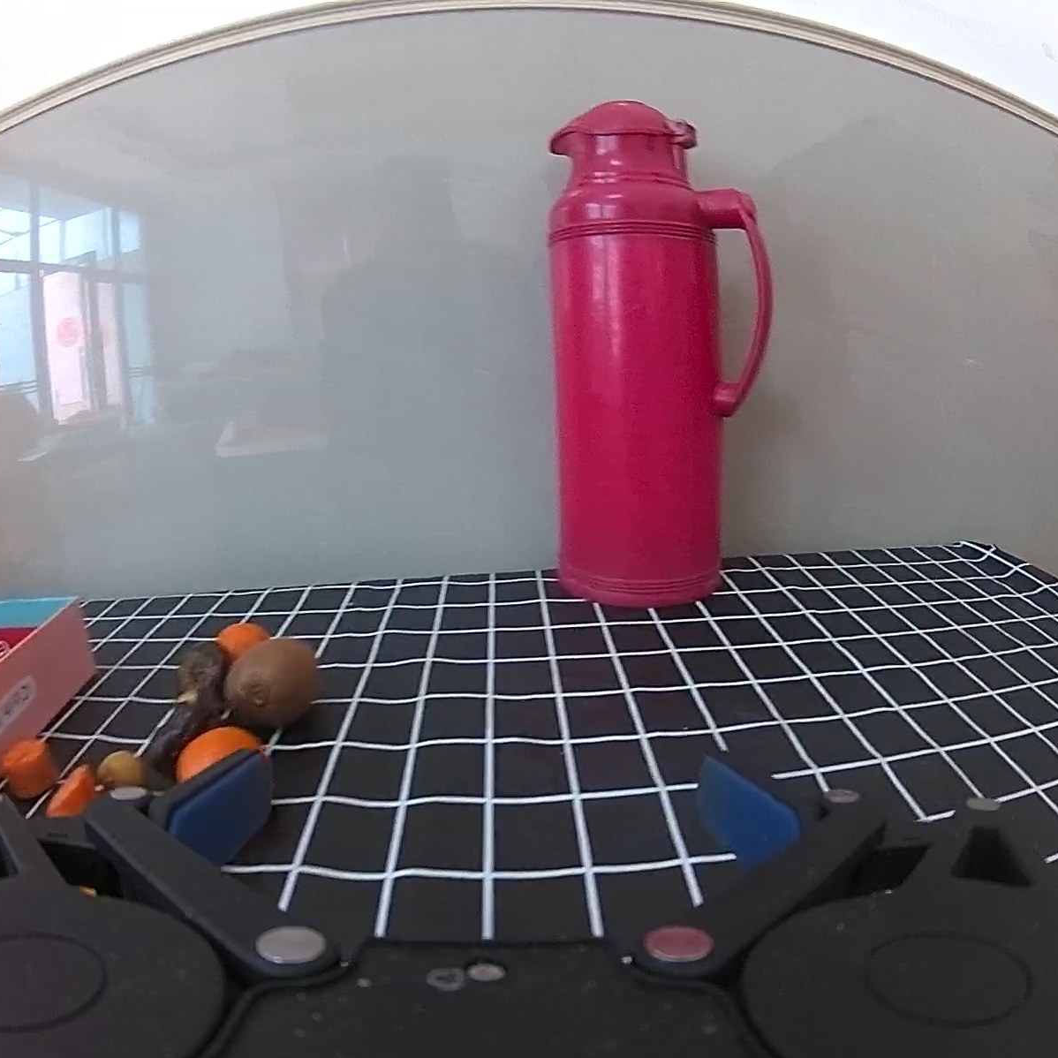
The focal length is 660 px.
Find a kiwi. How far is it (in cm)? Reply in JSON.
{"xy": [270, 687], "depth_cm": 32.2}
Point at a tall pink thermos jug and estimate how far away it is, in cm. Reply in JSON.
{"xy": [643, 396], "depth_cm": 43.1}
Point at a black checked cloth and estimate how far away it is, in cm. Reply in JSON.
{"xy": [495, 759], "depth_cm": 31.1}
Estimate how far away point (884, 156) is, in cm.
44.7
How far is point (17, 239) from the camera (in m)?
0.461
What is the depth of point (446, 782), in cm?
29.5
